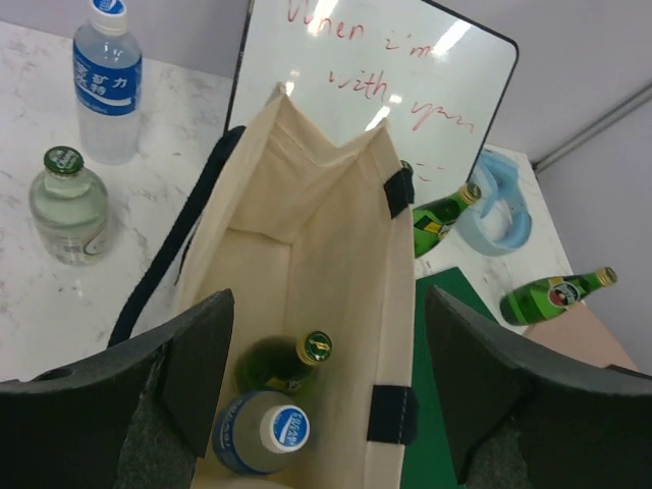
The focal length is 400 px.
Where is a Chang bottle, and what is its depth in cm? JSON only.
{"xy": [542, 300], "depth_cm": 64.0}
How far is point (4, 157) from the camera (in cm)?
45.9
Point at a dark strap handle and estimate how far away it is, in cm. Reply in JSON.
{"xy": [194, 208], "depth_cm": 33.2}
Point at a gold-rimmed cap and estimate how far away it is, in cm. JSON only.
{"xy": [607, 277], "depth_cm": 57.1}
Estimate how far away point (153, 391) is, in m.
0.082
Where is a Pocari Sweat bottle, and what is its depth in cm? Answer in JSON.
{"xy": [107, 56], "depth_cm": 37.9}
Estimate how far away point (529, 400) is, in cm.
7.0
